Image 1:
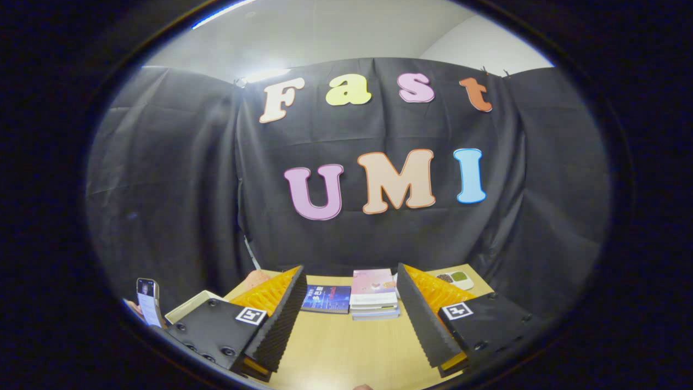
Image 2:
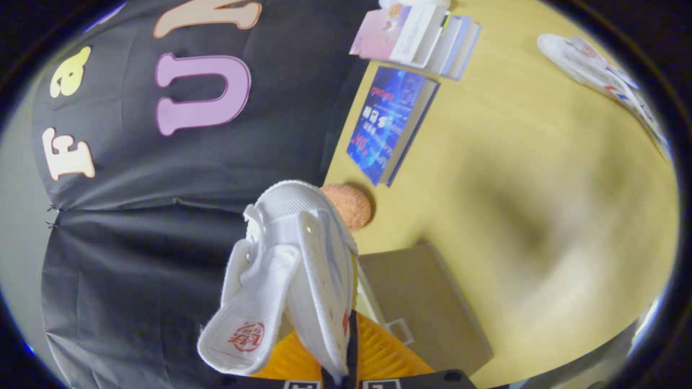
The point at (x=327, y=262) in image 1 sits 897 mm from the camera.
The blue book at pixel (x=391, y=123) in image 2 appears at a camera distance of 444 mm.
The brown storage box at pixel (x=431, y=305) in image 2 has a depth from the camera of 283 mm.
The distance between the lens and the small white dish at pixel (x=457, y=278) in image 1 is 572 mm.
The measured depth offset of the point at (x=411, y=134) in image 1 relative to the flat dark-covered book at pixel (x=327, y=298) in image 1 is 200 mm.
